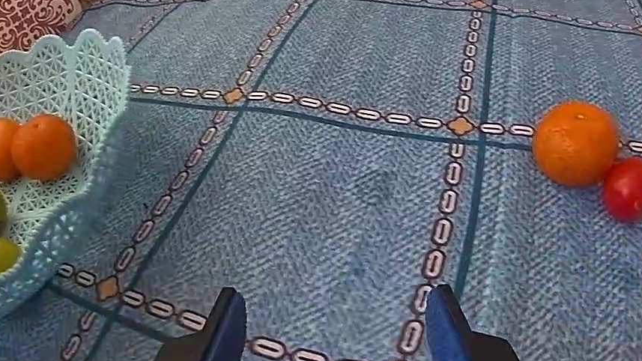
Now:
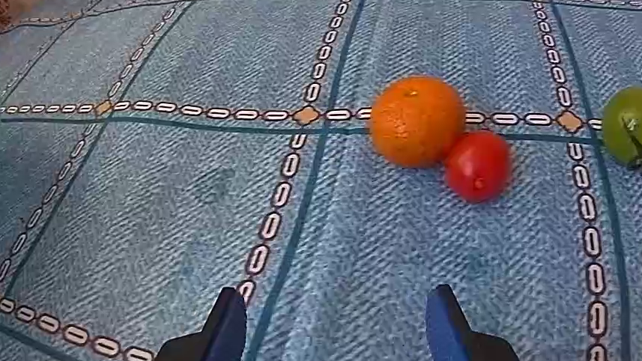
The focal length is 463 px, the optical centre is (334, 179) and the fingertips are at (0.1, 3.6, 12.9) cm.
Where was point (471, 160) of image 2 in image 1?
[628, 183]
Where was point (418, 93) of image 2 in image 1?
[585, 117]
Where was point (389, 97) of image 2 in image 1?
[559, 118]
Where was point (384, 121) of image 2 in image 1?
[555, 141]
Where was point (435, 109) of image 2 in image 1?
[600, 134]
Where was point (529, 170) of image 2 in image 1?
out of view
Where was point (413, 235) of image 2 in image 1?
[576, 248]
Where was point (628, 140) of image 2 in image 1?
out of view
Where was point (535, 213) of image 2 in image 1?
out of view
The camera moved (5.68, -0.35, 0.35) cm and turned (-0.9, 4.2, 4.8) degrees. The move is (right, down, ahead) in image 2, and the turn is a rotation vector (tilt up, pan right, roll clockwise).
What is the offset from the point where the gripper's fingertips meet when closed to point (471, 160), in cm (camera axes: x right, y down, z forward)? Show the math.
In image 1: (628, 183)
Lens distortion: too large to triangulate
Depth by eye ≈ 16.4 cm
Right of the camera = (x - centre x) × depth / focal length = (471 - 334) × 16.4 / 463 = 4.9 cm
Down from the camera = (y - centre y) × depth / focal length = (160 - 179) × 16.4 / 463 = -0.7 cm
From the fingertips = (right, down, depth) - fingertips = (4.9, -0.7, 16.4) - (0.1, 3.6, 12.9) = (4.8, -4.3, 3.5) cm
If I closed now, would that point be between the fingertips? no
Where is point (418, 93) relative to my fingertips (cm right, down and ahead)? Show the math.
In image 1: (585, 117)
Lens distortion: too large to triangulate
Depth by eye ≈ 17.5 cm
Right of the camera = (x - centre x) × depth / focal length = (418 - 334) × 17.5 / 463 = 3.2 cm
Down from the camera = (y - centre y) × depth / focal length = (93 - 179) × 17.5 / 463 = -3.3 cm
From the fingertips = (right, down, depth) - fingertips = (3.2, -3.3, 17.5) - (0.1, 3.6, 12.9) = (3.1, -6.9, 4.6) cm
If I closed now, would that point be between the fingertips? no
